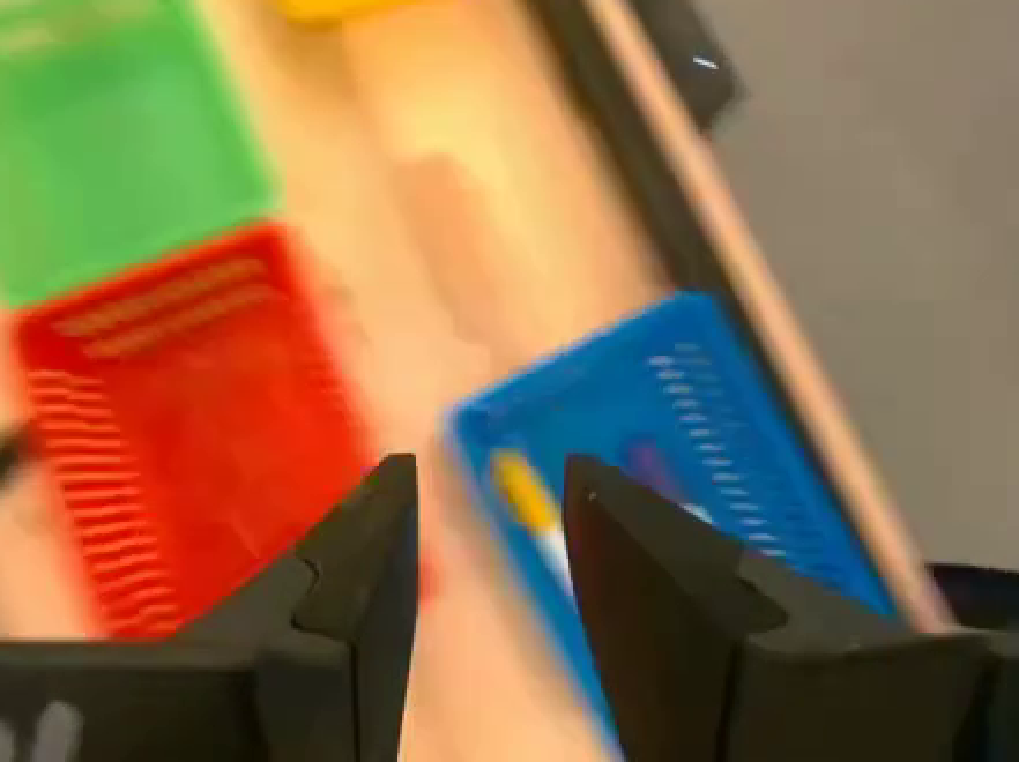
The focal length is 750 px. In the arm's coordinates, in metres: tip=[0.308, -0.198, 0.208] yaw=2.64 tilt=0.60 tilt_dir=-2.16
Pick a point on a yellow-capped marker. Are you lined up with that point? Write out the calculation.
Yellow-capped marker: pixel (516, 476)
Going straight down, the gripper lands at: (410, 513)
Gap right in the picture ~ 0.045 m
Gap up in the picture ~ 0.016 m
Picture right, in the arm's axes = (cos(yaw), sin(yaw)) = (cos(2.64), sin(2.64)) = (-0.877, 0.481)
Picture up, in the arm's axes = (-sin(yaw), cos(yaw)) = (-0.481, -0.877)
Move = gap right * picture right + gap up * picture up = 0.045 * (-0.877, 0.481) + 0.016 * (-0.481, -0.877) = (-0.047, 0.008) m
New position = tip + move = (0.308, -0.198) + (-0.047, 0.008) = (0.261, -0.190) m
Length of the move = sqrt((-0.047)**2 + 0.008**2) = 0.048 m
Lined up (within 0.02 m)? 0.048 >= 0.02, so no
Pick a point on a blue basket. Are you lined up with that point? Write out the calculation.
Blue basket: pixel (650, 400)
Going straight down, the gripper lands at: (410, 513)
Gap right in the picture ~ 0.106 m
Gap up in the picture ~ 0.050 m
Picture right, in the arm's axes = (cos(yaw), sin(yaw)) = (cos(2.64), sin(2.64)) = (-0.877, 0.481)
Picture up, in the arm's axes = (-sin(yaw), cos(yaw)) = (-0.481, -0.877)
Move = gap right * picture right + gap up * picture up = 0.106 * (-0.877, 0.481) + 0.050 * (-0.481, -0.877) = (-0.117, 0.007) m
New position = tip + move = (0.308, -0.198) + (-0.117, 0.007) = (0.191, -0.191) m
Length of the move = sqrt((-0.117)**2 + 0.007**2) = 0.117 m
Lined up (within 0.02 m)? 0.117 >= 0.02, so no
